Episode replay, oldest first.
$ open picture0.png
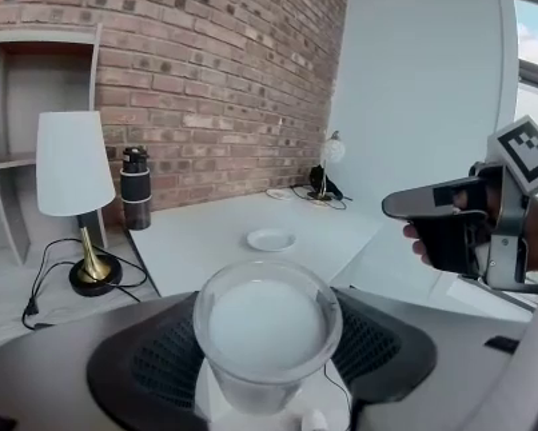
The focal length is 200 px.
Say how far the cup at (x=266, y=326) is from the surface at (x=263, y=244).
approx. 56.6 cm
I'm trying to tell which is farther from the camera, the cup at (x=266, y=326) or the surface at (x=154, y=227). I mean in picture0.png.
the surface at (x=154, y=227)
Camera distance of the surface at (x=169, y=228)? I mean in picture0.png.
approx. 62.9 cm
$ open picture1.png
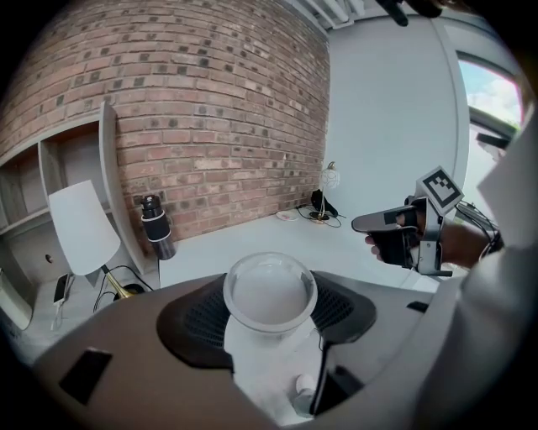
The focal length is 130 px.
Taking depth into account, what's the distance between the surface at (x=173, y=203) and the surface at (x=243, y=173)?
approx. 36.3 cm
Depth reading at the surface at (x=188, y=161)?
approx. 45.2 cm
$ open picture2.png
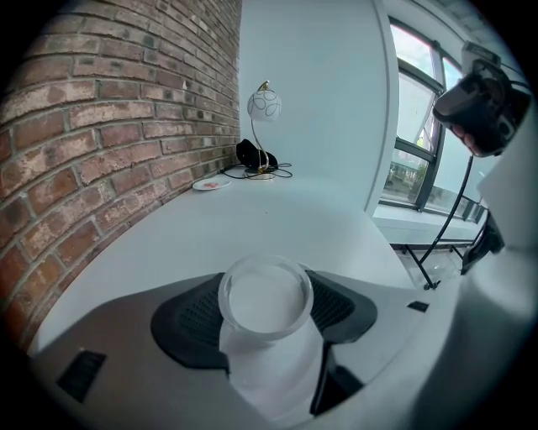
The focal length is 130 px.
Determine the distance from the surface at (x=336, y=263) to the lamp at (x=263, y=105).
approx. 50.4 cm
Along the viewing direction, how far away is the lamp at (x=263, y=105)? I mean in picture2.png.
approx. 36.1 cm
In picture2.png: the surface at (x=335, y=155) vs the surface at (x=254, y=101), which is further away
the surface at (x=335, y=155)
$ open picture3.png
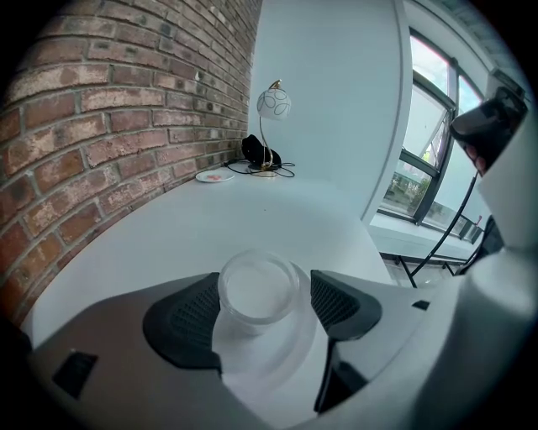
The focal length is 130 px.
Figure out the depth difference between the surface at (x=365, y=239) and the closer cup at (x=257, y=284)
approx. 10.8 cm
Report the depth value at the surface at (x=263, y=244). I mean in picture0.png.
approx. 64.7 cm
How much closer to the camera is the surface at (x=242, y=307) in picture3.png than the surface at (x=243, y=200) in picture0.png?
83.6 cm
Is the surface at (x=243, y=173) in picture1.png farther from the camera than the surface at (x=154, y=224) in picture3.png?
yes
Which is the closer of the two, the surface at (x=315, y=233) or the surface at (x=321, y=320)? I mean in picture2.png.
the surface at (x=321, y=320)
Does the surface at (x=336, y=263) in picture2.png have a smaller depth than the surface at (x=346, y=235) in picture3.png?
yes
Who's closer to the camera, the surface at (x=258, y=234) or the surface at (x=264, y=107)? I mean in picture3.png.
the surface at (x=258, y=234)
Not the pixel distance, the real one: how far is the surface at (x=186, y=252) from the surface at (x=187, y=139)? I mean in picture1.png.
approx. 47.3 cm
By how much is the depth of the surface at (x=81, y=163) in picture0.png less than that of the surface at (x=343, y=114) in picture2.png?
38.3 cm
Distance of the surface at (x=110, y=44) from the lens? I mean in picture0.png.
approx. 36.2 cm
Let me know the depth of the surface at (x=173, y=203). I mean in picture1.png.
approx. 47.1 cm
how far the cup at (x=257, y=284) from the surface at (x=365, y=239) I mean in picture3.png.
approx. 26.9 cm
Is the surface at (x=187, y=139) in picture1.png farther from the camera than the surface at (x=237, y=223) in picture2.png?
yes
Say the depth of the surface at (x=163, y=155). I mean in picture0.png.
approx. 64.6 cm
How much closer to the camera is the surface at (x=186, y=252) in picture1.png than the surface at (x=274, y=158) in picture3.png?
21.9 cm
